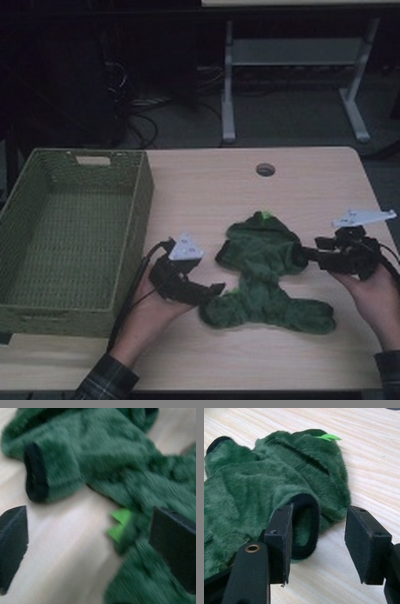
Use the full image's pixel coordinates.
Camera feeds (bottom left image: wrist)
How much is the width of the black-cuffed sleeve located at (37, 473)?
4.5 centimetres.

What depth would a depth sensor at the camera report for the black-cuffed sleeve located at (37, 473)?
14.4 centimetres.

